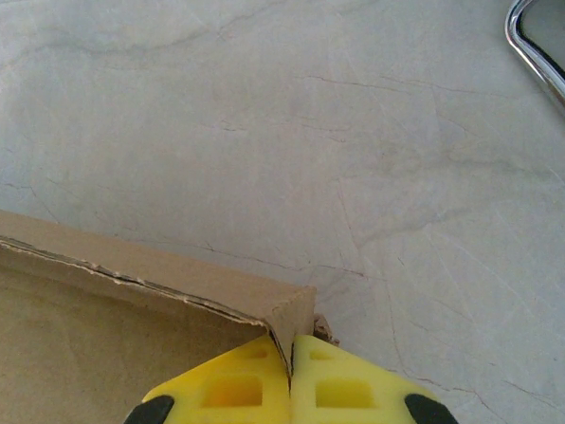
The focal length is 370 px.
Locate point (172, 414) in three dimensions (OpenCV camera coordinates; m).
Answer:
(-0.018, 0.032, 0.059)

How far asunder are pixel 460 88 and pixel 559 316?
131mm

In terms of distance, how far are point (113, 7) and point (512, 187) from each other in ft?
1.012

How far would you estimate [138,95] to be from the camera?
0.273 meters

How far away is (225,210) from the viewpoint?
0.243 metres

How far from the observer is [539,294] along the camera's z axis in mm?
189

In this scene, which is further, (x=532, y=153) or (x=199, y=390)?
(x=532, y=153)

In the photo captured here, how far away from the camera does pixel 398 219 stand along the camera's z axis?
21.2 cm

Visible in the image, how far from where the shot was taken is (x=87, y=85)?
288mm

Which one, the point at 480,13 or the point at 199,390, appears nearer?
the point at 199,390

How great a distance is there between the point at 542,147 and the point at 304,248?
14.0 centimetres

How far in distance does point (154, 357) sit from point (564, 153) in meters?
0.220

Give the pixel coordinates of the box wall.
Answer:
(108, 319)

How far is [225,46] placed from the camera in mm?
258

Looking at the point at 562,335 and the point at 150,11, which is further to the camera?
the point at 150,11

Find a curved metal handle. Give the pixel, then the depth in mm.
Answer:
(543, 53), 194 mm

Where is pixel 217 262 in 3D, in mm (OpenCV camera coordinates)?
(-42, 32, 240)

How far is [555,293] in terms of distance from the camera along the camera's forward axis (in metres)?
0.187

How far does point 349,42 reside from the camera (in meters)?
0.233
